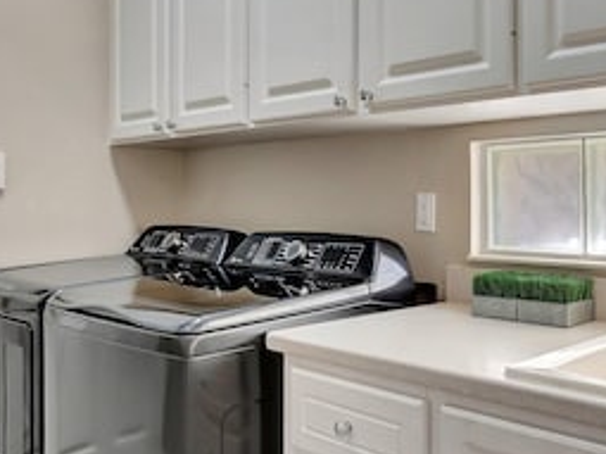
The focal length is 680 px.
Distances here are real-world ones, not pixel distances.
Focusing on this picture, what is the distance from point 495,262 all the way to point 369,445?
2.45 ft

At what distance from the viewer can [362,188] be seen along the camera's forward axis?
2.23 m

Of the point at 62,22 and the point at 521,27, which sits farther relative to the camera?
the point at 62,22

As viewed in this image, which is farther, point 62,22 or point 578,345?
point 62,22

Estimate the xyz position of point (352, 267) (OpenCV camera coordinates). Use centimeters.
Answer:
(16, 12, 202)

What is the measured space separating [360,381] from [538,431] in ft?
1.31

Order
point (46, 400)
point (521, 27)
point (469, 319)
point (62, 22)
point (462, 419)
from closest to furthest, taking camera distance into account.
point (462, 419), point (521, 27), point (469, 319), point (46, 400), point (62, 22)

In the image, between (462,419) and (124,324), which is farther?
(124,324)

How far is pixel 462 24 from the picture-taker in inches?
57.4

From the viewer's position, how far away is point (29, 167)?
274 cm

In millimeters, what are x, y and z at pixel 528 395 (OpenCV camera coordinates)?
(356, 264, 1029)

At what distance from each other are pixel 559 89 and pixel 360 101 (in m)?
0.56

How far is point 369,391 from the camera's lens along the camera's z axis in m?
1.31

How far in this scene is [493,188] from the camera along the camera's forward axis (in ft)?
6.21

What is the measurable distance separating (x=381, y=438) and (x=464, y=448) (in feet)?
0.62

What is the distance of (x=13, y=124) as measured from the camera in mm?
2709

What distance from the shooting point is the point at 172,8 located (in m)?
2.46

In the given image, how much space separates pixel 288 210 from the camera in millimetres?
2555

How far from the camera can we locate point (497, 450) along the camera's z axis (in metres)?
1.09

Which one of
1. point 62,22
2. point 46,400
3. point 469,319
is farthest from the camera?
point 62,22

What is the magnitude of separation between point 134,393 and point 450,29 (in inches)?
42.0

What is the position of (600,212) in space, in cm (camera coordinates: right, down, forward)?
(77, -4, 165)

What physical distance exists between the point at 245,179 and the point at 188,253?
35 centimetres
